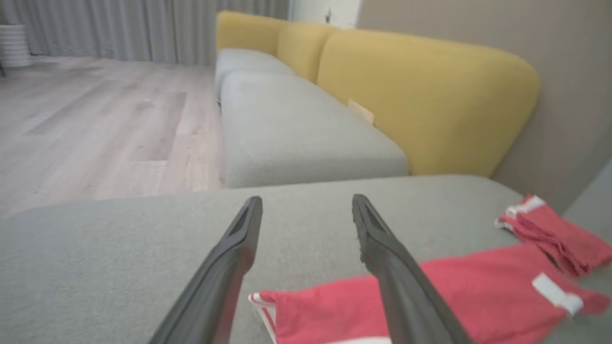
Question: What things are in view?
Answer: A grey sofa with yellow back cushions, red cloth items with white trim, a wood-look floor, grey curtains and dark gripper fingers.

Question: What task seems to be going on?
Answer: Handling or folding clothes

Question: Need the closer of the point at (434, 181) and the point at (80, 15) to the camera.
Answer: the point at (434, 181)

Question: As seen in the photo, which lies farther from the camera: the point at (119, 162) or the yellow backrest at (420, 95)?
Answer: the point at (119, 162)

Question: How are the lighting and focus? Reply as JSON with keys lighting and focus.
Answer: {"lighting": "soft and even", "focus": "slightly blurry"}

